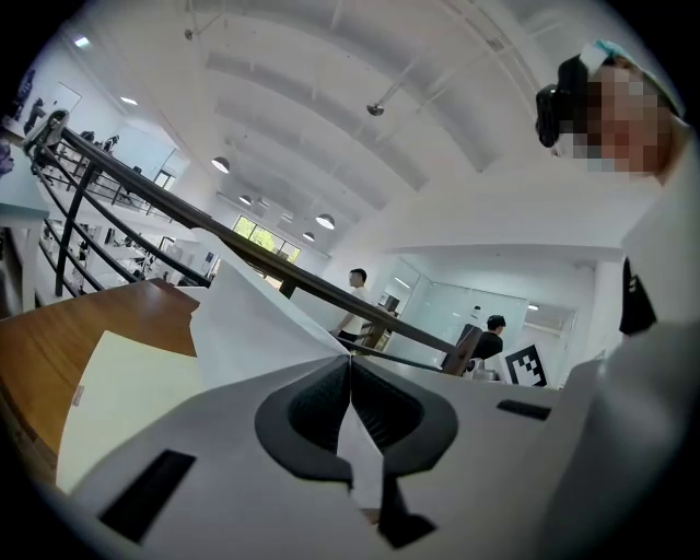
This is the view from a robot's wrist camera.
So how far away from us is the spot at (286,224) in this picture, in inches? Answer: 233.2 inches
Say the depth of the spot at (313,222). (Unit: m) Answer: 6.026 meters
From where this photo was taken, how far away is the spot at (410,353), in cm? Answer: 342.9 centimeters
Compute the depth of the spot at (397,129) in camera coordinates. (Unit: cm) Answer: 210.4 centimeters
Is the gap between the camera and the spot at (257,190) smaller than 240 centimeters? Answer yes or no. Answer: No
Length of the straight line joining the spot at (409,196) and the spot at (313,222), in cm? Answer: 379.6 centimeters
